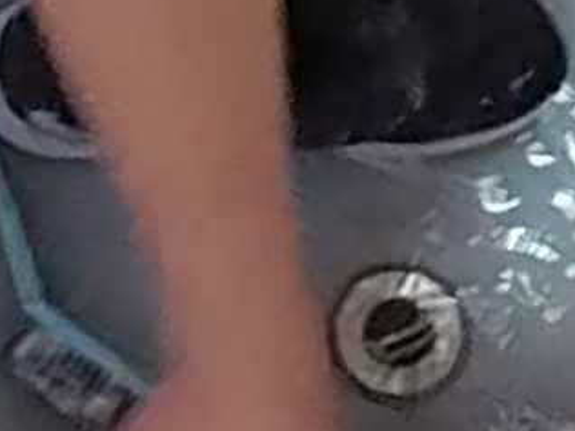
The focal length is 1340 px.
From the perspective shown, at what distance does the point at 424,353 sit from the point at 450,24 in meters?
0.156

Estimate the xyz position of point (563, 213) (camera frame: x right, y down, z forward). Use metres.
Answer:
(0.132, -0.001, 0.646)

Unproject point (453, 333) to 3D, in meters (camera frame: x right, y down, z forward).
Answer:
(0.079, 0.056, 0.641)

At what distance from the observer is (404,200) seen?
2.153 feet

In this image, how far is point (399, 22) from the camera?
2.066ft

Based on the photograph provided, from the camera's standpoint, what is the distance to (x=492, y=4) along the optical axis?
637 millimetres

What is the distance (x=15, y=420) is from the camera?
0.583 metres

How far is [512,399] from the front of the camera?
63.0 cm

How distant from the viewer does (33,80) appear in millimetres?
548

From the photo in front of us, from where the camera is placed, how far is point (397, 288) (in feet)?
2.117

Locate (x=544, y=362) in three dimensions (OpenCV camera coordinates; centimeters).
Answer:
(12.1, 6.9, 63.5)

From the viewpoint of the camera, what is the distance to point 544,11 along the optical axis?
64.2cm

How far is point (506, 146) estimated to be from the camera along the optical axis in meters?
0.652
